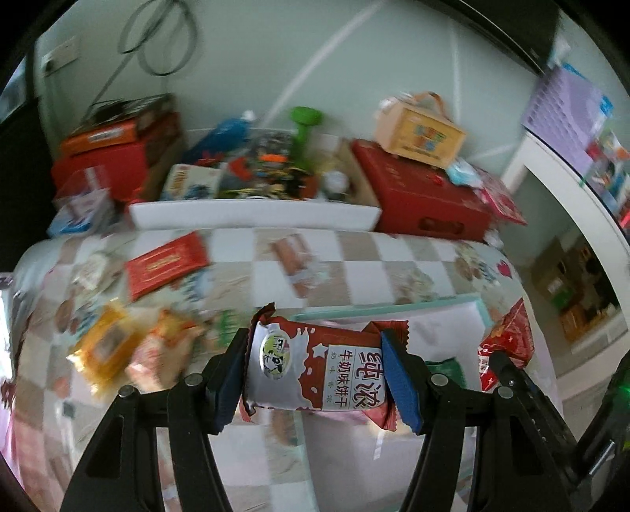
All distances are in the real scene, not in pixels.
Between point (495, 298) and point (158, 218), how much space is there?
1.889ft

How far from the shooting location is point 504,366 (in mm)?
138

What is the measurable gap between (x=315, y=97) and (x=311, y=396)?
591 mm

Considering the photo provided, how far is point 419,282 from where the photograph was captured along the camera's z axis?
339mm

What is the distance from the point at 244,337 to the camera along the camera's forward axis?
10.0 centimetres

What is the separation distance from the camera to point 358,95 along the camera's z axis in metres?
0.460

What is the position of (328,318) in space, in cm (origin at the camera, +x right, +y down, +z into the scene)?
(1.6, 5.1, 26.0)

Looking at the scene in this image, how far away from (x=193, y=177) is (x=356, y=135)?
413 millimetres

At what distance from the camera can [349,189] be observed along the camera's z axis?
0.502 m

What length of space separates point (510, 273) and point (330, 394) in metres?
0.531

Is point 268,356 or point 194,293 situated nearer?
point 268,356

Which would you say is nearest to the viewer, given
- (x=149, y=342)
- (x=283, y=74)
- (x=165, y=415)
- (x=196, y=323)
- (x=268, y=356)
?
(x=165, y=415)

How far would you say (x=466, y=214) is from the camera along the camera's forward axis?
18.50 inches

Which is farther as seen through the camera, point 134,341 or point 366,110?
point 366,110

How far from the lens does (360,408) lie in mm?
94

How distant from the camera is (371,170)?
1.544 ft

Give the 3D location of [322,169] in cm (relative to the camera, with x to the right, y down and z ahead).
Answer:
(1.6, -20.1, 44.9)

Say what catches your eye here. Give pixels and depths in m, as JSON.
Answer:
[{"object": "biscuit packet", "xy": [315, 370], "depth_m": 0.096}, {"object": "white tray", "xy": [387, 467], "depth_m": 0.182}, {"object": "checkered tablecloth", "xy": [354, 268], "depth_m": 0.331}]
